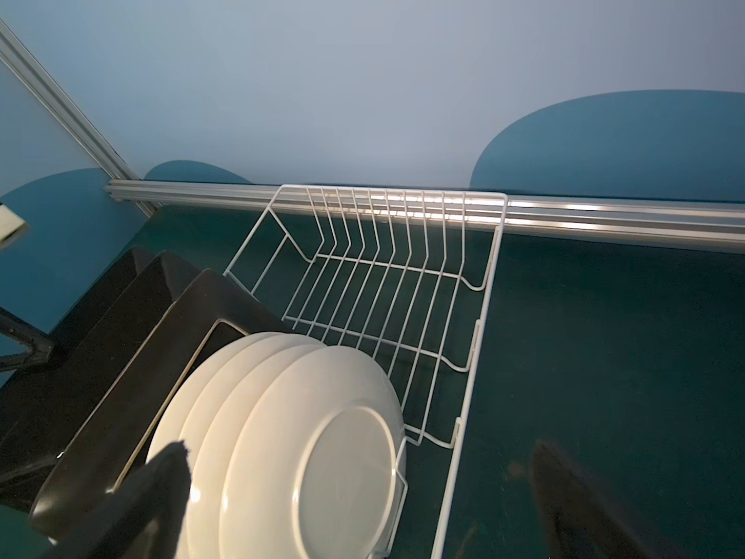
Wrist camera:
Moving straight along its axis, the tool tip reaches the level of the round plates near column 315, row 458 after 0.104 meters.
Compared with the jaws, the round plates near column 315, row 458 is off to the left.
